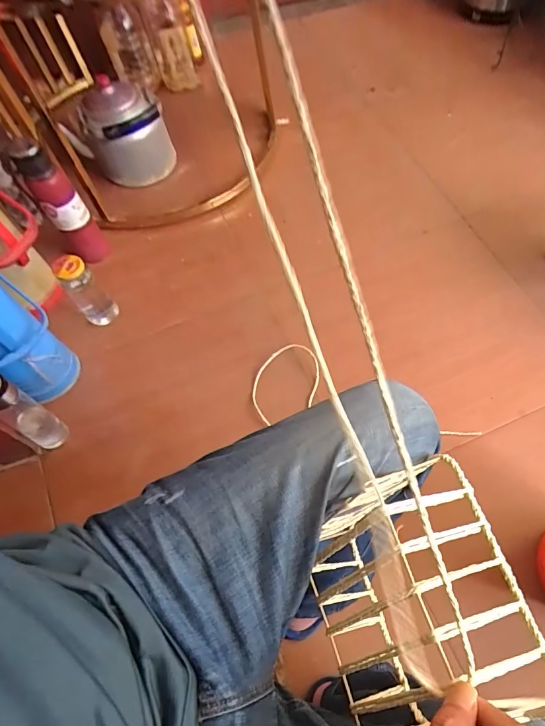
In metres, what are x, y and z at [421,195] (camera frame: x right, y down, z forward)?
(0.441, -0.434, 1.297)

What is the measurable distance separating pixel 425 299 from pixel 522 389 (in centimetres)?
32.9

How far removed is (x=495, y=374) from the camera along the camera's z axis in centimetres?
91.5

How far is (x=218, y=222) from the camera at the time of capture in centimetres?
137.1

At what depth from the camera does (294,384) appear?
1008 millimetres

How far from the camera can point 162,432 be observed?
3.340 feet

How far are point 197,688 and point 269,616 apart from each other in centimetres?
7.9

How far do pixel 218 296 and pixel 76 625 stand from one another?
942 millimetres

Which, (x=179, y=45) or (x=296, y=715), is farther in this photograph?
(x=179, y=45)

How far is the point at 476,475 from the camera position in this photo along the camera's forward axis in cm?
80.7

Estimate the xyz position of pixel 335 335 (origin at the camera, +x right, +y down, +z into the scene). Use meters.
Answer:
(0.185, -0.046, 1.182)

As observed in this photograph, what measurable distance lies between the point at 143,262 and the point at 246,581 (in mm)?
1052

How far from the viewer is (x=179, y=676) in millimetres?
306

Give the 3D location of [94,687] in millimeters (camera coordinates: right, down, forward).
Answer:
(-110, 207, 259)

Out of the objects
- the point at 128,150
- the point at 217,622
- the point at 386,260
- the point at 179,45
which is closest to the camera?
the point at 217,622

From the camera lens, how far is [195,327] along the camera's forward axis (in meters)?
1.17

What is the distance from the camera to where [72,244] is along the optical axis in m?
1.30

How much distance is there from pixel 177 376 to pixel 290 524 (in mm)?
753

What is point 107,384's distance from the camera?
1134mm

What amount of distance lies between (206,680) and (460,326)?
0.92 metres

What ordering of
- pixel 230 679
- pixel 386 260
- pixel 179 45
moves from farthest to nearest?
1. pixel 179 45
2. pixel 386 260
3. pixel 230 679

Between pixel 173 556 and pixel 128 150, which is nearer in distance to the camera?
pixel 173 556

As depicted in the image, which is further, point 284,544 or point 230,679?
point 284,544
